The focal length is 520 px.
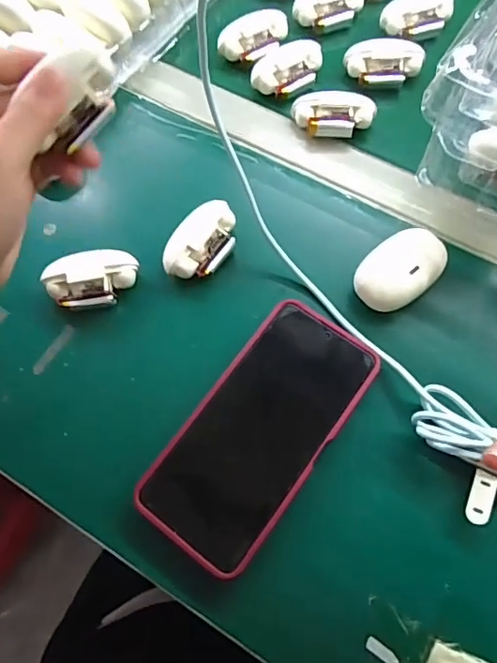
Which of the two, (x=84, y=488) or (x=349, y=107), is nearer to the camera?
(x=84, y=488)

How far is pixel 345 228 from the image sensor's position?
1.266 ft

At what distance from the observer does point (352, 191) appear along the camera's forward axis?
404 millimetres

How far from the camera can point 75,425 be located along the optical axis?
351mm

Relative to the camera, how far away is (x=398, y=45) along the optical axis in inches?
16.61

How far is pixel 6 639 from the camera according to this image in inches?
39.65

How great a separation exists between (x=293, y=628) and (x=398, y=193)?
1.008 ft

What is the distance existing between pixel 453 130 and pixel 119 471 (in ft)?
0.992

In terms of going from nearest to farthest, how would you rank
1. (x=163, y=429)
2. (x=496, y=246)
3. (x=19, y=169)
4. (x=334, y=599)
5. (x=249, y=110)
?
(x=19, y=169)
(x=334, y=599)
(x=163, y=429)
(x=496, y=246)
(x=249, y=110)

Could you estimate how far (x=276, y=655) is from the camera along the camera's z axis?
30.1cm

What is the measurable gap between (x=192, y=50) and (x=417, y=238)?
0.924ft

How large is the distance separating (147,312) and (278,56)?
9.45 inches

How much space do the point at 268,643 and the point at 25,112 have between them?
1.005 ft

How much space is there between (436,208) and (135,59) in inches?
11.08

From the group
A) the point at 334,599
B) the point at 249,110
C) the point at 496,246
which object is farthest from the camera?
the point at 249,110

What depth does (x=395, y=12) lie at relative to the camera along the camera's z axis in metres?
0.444

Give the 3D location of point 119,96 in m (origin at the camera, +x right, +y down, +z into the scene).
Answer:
(-0.110, -0.202, 0.441)

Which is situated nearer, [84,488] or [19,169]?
[19,169]

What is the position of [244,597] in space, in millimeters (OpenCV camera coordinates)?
(-2, 153, 308)

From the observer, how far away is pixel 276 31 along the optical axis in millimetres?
445

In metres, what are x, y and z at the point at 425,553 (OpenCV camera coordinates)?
(0.104, 0.131, 0.313)

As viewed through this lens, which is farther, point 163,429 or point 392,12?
point 392,12

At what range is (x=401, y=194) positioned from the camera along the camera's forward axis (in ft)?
1.319
